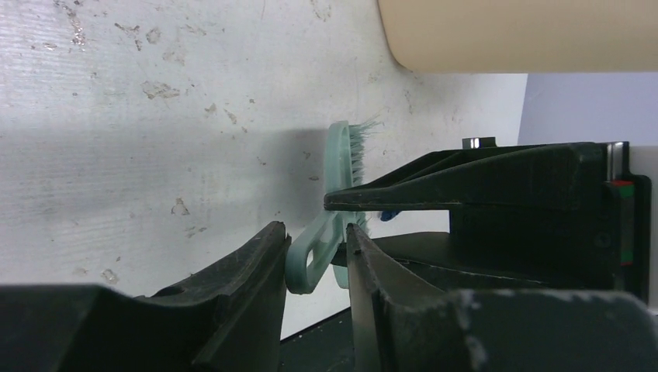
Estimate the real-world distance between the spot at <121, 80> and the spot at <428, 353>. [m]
0.224 m
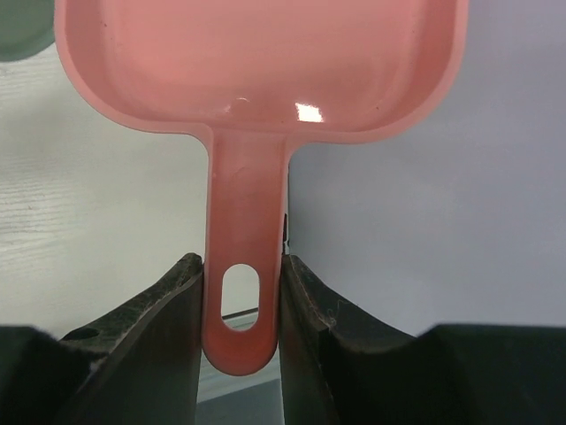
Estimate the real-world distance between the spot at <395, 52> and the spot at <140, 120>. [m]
0.101 m
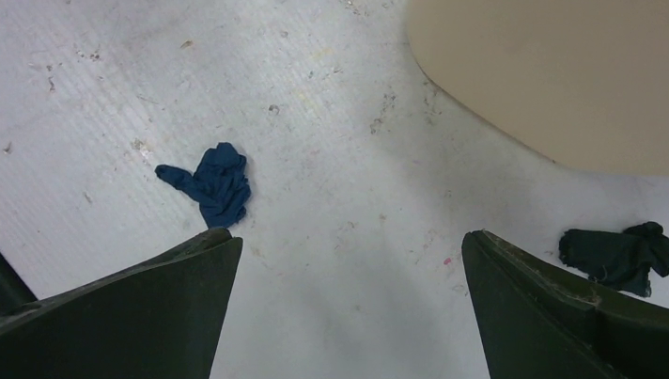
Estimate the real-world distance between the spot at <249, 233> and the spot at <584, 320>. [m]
0.208 m
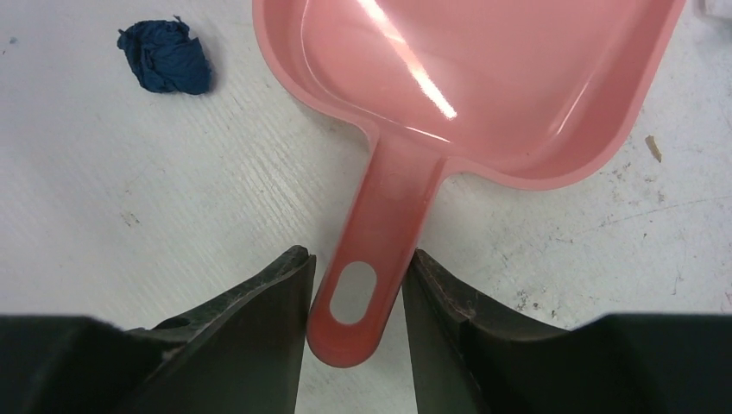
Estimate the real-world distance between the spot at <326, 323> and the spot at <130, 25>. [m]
0.144 m
